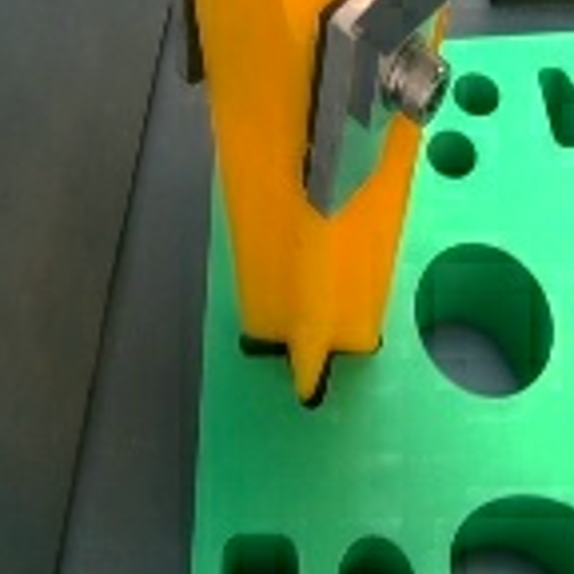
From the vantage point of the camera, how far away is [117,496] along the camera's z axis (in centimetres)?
28.0

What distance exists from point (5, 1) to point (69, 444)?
6.77 inches

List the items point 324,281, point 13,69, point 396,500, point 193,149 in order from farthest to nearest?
point 193,149 > point 13,69 > point 396,500 > point 324,281

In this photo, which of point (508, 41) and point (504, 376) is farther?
point (508, 41)

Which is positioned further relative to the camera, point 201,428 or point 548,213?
point 548,213

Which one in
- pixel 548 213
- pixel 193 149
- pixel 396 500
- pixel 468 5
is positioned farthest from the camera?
pixel 468 5

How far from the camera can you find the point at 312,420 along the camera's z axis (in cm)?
23.9

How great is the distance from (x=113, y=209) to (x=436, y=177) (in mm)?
166

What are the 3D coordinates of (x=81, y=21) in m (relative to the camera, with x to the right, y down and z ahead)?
(-0.116, -0.113, 0.340)

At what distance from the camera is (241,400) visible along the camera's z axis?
24.3 cm

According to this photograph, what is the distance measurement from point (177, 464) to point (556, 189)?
190 millimetres

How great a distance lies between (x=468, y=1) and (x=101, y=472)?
0.306m

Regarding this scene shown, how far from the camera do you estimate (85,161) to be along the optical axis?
0.321 meters

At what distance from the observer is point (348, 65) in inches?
4.93

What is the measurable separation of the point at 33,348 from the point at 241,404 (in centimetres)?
10.3

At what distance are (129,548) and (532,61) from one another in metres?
0.254

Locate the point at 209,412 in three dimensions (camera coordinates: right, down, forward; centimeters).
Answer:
(-3.0, 3.6, 24.1)

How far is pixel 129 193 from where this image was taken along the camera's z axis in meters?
0.346

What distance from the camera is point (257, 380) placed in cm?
24.6

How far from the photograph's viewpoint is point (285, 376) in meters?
0.246

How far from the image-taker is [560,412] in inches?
9.36

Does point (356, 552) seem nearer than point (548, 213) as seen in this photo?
Yes

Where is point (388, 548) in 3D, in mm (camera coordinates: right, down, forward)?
(35, 68, 225)
